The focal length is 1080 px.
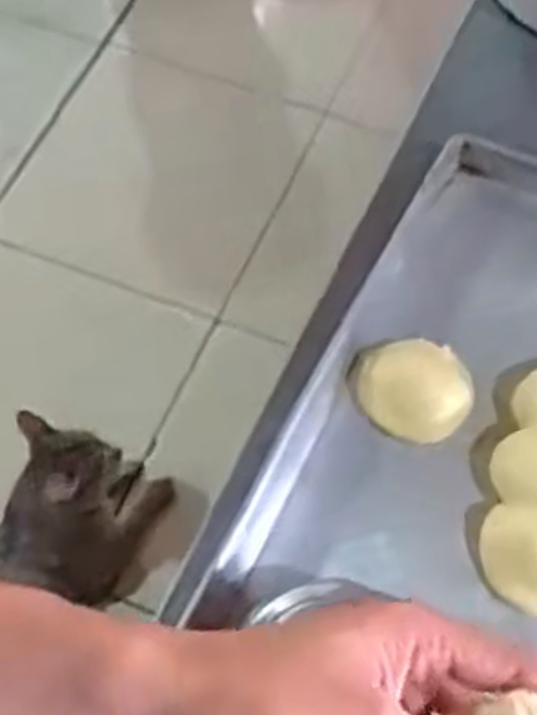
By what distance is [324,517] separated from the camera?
1.840 ft

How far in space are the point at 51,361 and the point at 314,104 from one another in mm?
617

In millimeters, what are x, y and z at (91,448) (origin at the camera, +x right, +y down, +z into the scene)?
(-215, 110, 1372)

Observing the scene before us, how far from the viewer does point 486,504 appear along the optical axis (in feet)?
1.80

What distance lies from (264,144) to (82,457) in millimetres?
686

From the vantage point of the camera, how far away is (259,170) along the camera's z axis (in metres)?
1.79

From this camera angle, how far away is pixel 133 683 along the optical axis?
329 mm

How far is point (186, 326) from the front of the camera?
162.1 cm

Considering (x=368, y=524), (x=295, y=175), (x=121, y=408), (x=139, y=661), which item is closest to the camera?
(x=139, y=661)

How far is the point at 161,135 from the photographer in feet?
5.99

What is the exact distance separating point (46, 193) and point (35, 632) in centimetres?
150.1

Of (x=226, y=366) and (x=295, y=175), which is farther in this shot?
(x=295, y=175)

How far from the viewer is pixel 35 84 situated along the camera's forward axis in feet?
6.06

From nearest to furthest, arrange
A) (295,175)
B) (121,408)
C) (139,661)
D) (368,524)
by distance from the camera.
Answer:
(139,661), (368,524), (121,408), (295,175)

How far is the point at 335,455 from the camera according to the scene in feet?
1.89

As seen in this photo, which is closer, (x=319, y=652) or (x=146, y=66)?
(x=319, y=652)

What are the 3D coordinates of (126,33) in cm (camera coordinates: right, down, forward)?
(-24.5, -56.2, 186.6)

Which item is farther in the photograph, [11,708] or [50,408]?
[50,408]

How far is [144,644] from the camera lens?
336 millimetres

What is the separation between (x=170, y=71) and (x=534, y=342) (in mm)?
1348

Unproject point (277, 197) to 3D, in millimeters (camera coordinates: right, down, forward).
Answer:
(16, -264, 1765)

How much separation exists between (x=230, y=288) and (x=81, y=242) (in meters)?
0.25

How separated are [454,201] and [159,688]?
0.39 m
